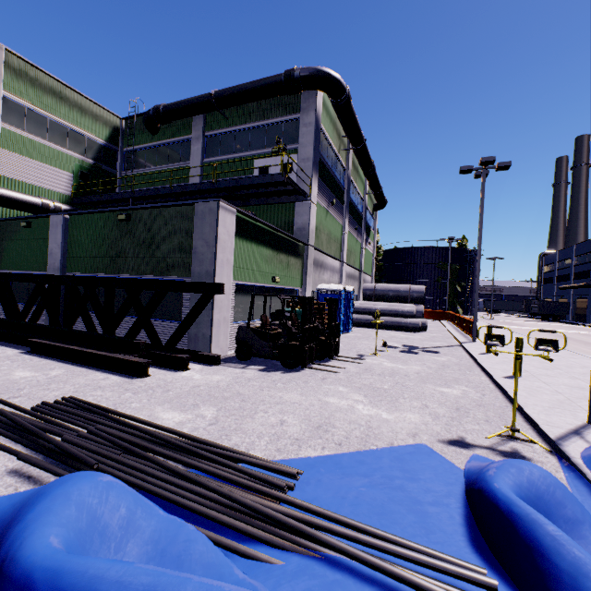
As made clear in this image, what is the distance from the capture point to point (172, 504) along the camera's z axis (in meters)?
3.03

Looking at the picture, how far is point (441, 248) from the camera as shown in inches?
2078

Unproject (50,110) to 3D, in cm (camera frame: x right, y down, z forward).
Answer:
(-1554, -1174, 1873)

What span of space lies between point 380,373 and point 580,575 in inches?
280

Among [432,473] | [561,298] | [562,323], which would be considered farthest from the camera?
[561,298]

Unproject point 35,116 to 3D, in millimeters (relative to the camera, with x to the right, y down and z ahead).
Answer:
(-15972, -10979, 18156)

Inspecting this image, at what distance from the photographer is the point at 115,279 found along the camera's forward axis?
9688 mm

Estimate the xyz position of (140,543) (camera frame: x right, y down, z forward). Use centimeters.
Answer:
(-122, 196, 233)

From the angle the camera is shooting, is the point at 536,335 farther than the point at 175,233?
Yes

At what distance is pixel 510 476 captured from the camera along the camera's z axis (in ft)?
9.86

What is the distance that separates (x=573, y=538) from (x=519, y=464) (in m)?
0.66

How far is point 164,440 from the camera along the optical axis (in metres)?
4.06

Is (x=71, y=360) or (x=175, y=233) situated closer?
(x=71, y=360)

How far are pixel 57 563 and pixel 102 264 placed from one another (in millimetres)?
12184

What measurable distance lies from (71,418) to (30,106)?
22329 millimetres

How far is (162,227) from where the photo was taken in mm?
10516

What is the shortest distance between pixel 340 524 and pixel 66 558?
216 centimetres

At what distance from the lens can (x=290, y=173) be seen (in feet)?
57.0

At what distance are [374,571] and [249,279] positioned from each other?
33.0 ft

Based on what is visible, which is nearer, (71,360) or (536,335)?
(71,360)

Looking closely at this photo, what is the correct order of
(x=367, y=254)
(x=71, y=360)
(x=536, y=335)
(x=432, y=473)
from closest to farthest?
(x=432, y=473)
(x=71, y=360)
(x=536, y=335)
(x=367, y=254)

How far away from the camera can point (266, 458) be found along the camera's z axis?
4.05 meters

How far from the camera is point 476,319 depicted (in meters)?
16.5
